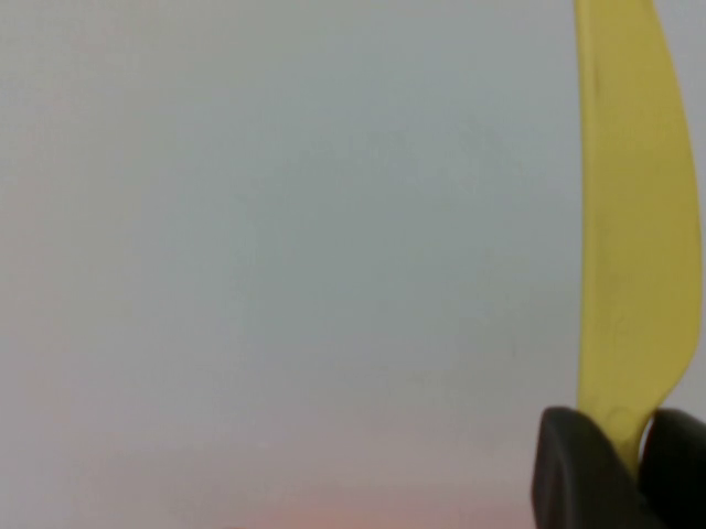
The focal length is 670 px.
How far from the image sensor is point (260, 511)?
1.211 feet

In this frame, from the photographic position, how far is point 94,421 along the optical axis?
392 mm

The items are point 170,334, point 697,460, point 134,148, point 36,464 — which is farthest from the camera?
point 36,464

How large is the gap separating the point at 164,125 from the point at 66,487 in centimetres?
24.7

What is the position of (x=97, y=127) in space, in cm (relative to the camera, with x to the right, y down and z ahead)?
(-12.2, -7.3, 32.5)

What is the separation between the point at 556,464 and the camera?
0.326 feet

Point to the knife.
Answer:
(628, 209)

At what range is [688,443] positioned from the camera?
0.10 metres

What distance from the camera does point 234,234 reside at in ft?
1.03

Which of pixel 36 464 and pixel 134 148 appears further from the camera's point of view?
pixel 36 464

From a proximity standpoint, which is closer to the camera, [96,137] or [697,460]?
[697,460]

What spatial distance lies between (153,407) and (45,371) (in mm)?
74

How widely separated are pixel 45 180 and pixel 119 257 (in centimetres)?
5.6

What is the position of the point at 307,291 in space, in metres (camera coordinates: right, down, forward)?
(-0.020, 0.006, 0.308)

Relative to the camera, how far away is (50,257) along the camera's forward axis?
1.187 feet

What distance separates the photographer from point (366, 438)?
1.068ft

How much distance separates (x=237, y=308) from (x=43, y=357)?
140mm

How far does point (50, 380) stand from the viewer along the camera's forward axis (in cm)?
39.3
